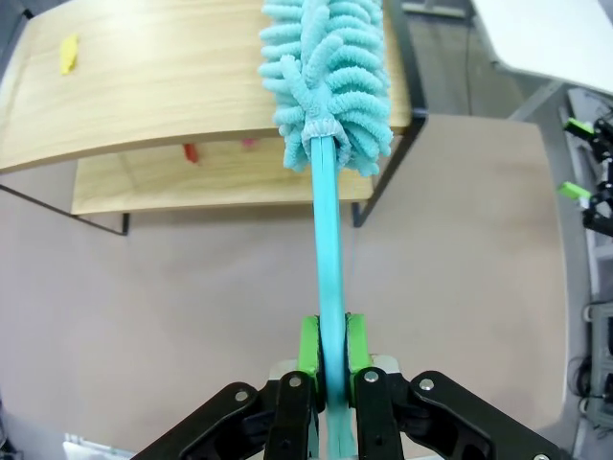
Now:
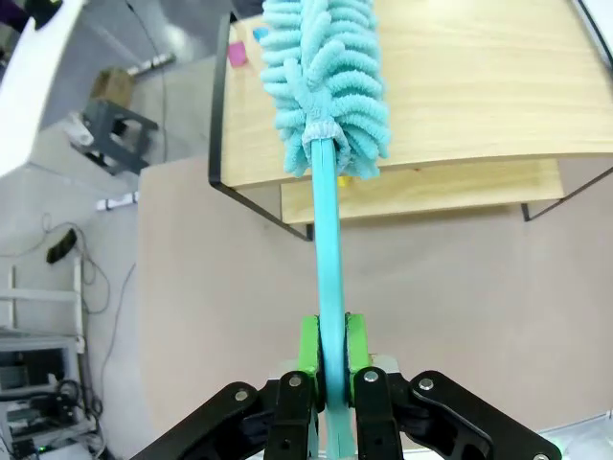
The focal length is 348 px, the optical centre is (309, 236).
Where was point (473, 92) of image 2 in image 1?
[177, 67]
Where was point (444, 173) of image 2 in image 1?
[223, 167]
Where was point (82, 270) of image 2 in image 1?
out of view
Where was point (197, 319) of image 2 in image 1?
[32, 306]
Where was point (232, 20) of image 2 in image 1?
[29, 16]
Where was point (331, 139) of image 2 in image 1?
moved
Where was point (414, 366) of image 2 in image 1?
[217, 375]
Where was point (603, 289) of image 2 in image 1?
[456, 311]
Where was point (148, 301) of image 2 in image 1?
out of view
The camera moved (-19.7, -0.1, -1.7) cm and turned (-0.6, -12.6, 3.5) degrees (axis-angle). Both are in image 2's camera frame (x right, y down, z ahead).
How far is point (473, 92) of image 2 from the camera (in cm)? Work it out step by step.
In image 1: (177, 67)
Lens distortion: too large to triangulate
Depth ≈ 26.0 cm
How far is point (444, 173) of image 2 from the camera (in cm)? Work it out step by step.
In image 1: (223, 167)
Lens distortion: too large to triangulate
Depth ≈ 43.1 cm
